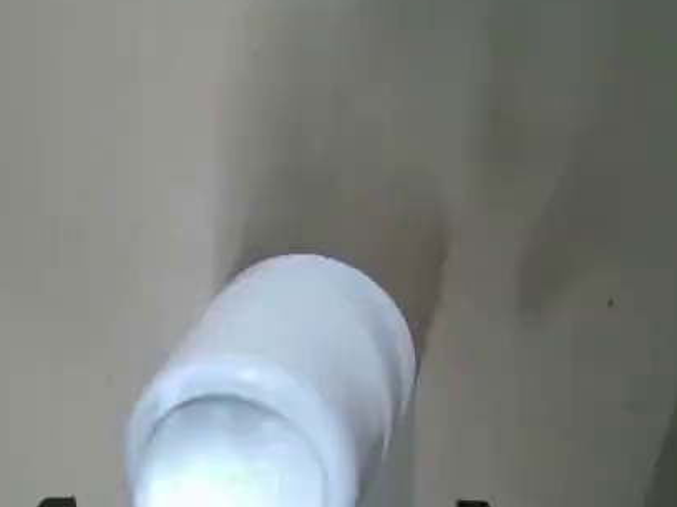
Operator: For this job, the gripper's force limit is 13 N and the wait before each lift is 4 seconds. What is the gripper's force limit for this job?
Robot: The gripper's force limit is 13 N.
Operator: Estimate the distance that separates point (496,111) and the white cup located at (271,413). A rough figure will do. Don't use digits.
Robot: One hundred eighteen millimetres.
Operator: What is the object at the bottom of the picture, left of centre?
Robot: A smooth, rounded white cylindrical object
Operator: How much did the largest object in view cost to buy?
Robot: Can't tell from the photo.
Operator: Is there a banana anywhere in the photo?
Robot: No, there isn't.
